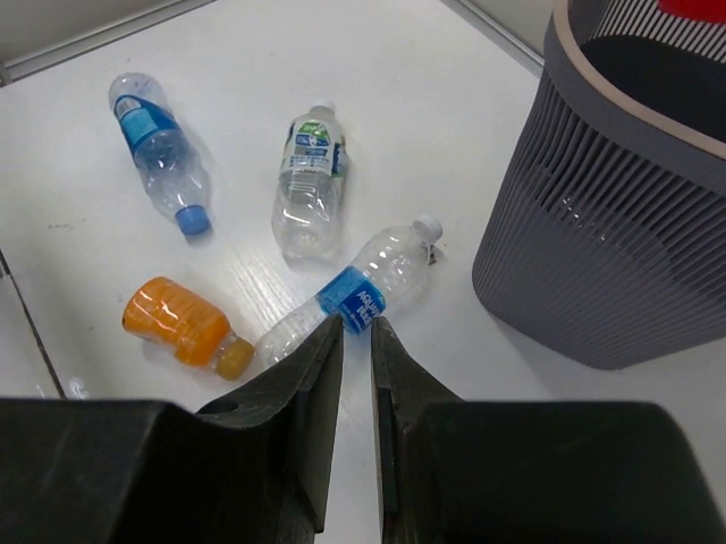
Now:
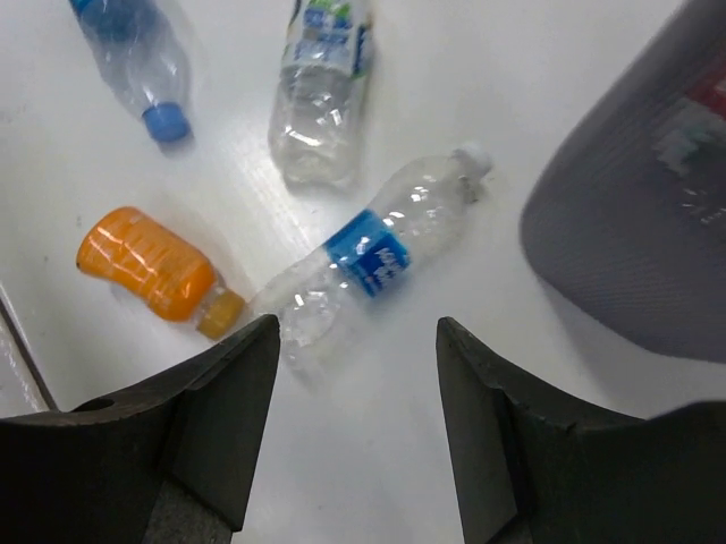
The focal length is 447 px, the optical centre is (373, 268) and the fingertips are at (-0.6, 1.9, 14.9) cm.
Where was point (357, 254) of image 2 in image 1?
[343, 297]
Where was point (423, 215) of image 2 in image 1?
[392, 267]
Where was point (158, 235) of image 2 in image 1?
[186, 295]
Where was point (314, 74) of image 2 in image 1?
[304, 175]
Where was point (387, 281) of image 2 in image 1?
[368, 319]
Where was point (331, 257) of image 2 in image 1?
[322, 301]
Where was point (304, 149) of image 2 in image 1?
[298, 227]
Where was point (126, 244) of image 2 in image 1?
[162, 301]
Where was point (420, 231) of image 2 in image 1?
[390, 279]
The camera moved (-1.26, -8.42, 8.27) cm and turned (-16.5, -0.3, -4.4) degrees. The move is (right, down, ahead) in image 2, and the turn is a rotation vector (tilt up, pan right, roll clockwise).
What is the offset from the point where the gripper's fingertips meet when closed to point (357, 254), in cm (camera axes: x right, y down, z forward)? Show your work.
In image 1: (343, 297)
Lens distortion: small
With the camera's turn undone = (343, 297) rotated by (16.5, 0.3, 4.4) degrees = (348, 164)
Shift in y = 164 - 254 = -90 px
Pixels from centre = 164 - 268 = -104 px
Depth = (focal length * move down - pixels from centre * move ahead) / shift = (447 * (-8.42) - (-104) * 8.27) / (-90) = (-3763.74 - (-860.08)) / (-90) = -2903.66 / (-90) = 32.3 cm
Right of the camera = (x - centre x) * depth / focal length = (357 - 373) * 32.3 / 447 = -1.2 cm
Down from the camera = (y - centre y) * depth / focal length = (254 - 268) * 32.3 / 447 = -1.0 cm
Offset = (right, down, depth) - fingertips = (-1.2, -1.0, 32.3) - (-0.6, 1.9, 14.9) = (-0.6, -2.9, 17.4) cm
Between the fingers? no
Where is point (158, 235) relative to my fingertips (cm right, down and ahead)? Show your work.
In image 1: (186, 295)
Lens distortion: small
With the camera's turn undone = (186, 295) rotated by (16.5, 0.3, 4.4) degrees = (187, 150)
Shift in y = 150 - 235 = -85 px
Pixels from centre = 150 - 268 = -118 px
Depth = (focal length * move down - pixels from centre * move ahead) / shift = (447 * (-8.42) - (-118) * 8.27) / (-85) = (-3763.74 - (-975.86)) / (-85) = -2787.88 / (-85) = 32.8 cm
Right of the camera: about -15.9 cm
Down from the camera: about -2.5 cm
Offset = (right, down, depth) - fingertips = (-15.9, -2.5, 32.8) - (-0.6, 1.9, 14.9) = (-15.3, -4.4, 17.9) cm
Between the fingers? no
